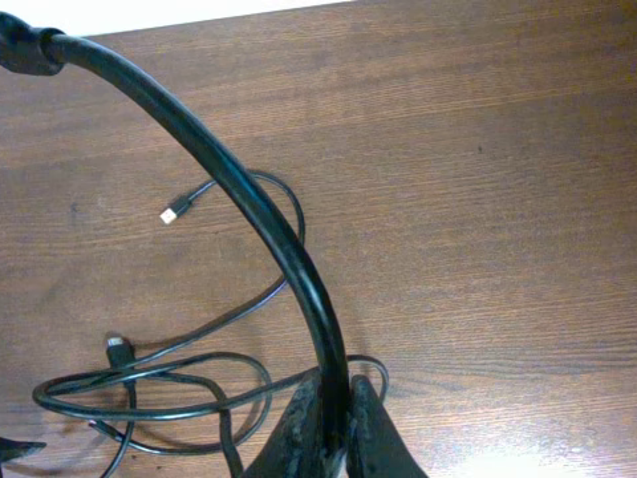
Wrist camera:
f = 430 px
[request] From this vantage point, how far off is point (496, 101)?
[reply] Roughly 43.8 cm from the viewpoint.
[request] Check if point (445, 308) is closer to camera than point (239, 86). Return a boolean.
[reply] True
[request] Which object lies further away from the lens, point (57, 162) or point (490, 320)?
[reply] It's point (57, 162).
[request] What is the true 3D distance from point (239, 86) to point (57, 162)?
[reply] I'd say 20.8 cm.
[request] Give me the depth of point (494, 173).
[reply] Depth: 42.3 cm.
